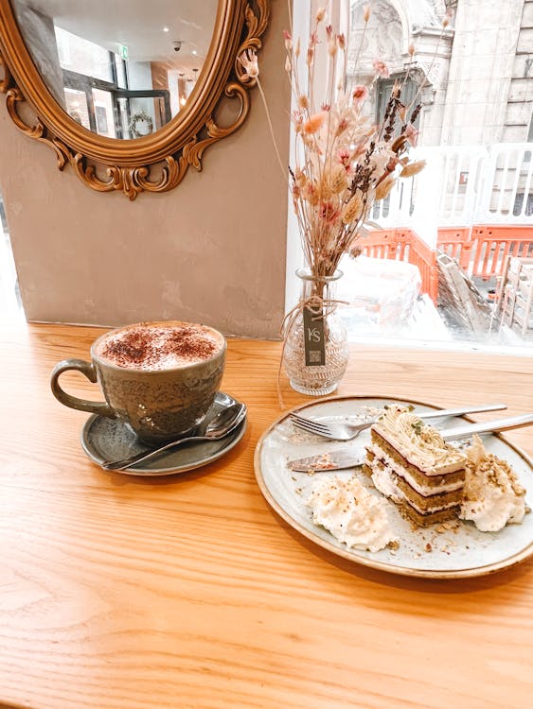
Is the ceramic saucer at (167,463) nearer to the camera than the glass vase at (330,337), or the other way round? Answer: the ceramic saucer
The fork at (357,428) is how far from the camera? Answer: approx. 54.5cm
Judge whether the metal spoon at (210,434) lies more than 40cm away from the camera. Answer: yes
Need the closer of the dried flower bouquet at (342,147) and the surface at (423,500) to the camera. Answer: the surface at (423,500)
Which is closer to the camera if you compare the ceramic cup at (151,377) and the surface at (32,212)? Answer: the ceramic cup at (151,377)
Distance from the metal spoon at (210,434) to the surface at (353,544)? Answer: approx. 16.7cm
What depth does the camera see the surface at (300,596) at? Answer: approx. 40.5cm
